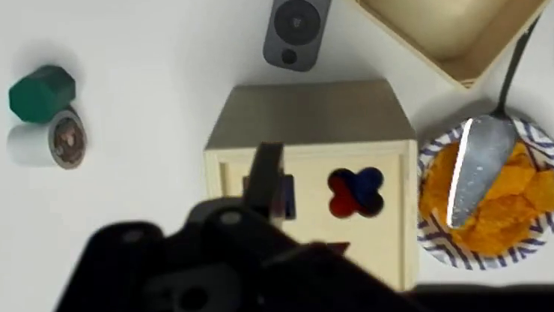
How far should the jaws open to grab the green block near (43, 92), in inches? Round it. 2 in or so.
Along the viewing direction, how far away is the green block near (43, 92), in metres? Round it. The depth is 0.44 m.
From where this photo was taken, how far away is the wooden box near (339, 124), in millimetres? The wooden box near (339, 124) sits about 390 mm away.
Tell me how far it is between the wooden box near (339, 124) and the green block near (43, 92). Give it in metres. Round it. I'd say 0.24 m.
